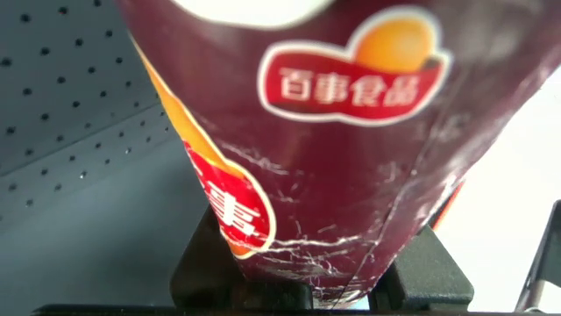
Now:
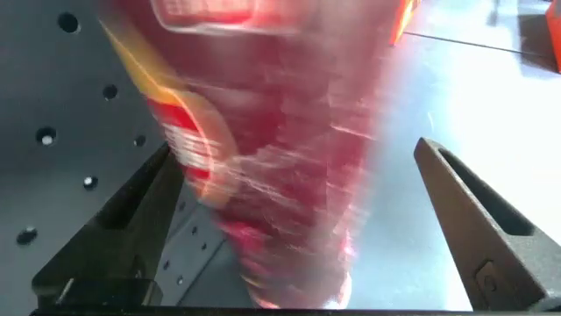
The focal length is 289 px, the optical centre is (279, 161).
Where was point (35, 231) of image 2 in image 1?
[122, 60]
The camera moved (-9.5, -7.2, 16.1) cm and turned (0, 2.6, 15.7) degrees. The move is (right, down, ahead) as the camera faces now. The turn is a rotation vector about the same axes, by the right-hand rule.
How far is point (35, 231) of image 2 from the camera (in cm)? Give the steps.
Same point in image 1: (122, 60)
Lens distortion: small
Corrected for the turn = (122, 60) rotated by (0, -2.6, -15.7) degrees = (82, 107)
Shift in y = 107 - 231 = -124 px
Pixels from centre = 107 - 161 = -54 px
Depth = (focal length * move down - pixels from centre * move ahead) / shift = (289 * (-7.2) - (-54) * 16.1) / (-124) = (-2080.8 - (-869.4)) / (-124) = -1211.4 / (-124) = 9.8 cm
